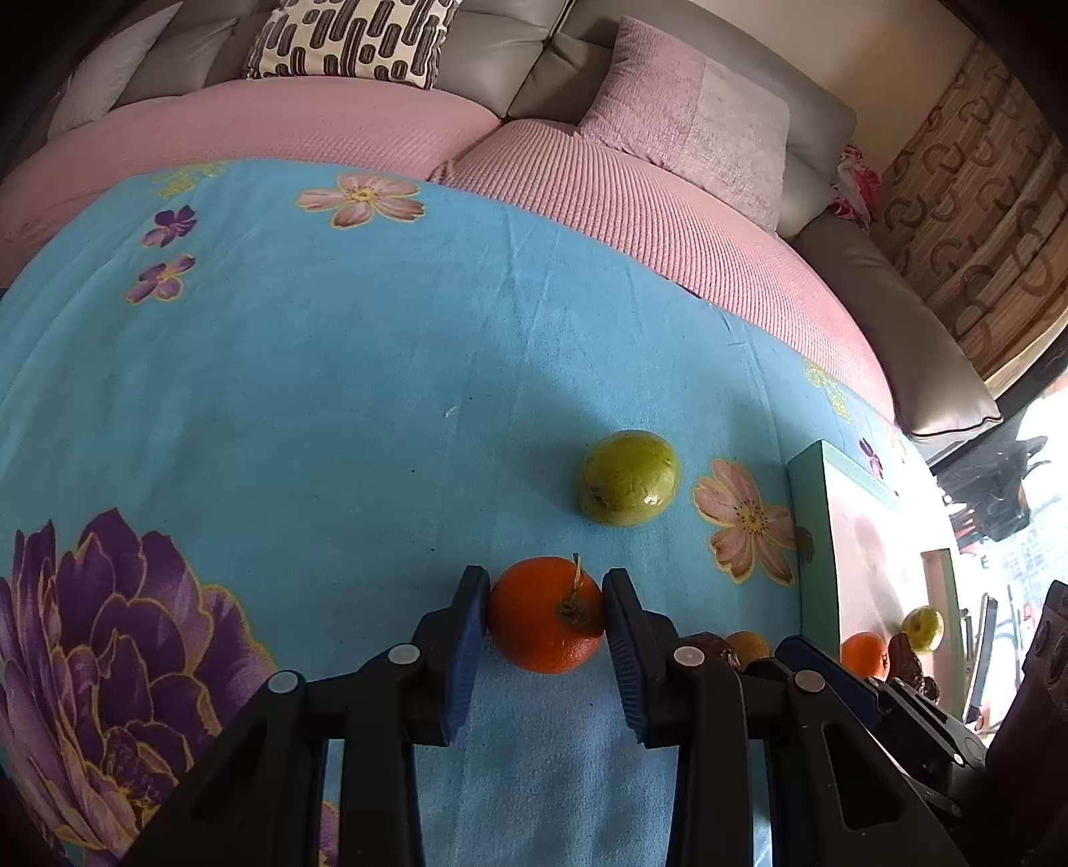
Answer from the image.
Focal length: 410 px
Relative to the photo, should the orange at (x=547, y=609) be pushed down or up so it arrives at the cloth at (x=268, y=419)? Up
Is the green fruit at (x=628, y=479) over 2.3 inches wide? No
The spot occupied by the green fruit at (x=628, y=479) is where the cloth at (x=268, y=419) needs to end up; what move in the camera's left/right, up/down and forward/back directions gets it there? Right: 5.3 inches, then down: 0.9 inches, then forward: 0.7 inches
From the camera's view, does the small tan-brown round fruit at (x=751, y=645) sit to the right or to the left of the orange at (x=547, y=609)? Right
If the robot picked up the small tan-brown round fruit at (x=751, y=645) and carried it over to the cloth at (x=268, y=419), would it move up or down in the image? Up
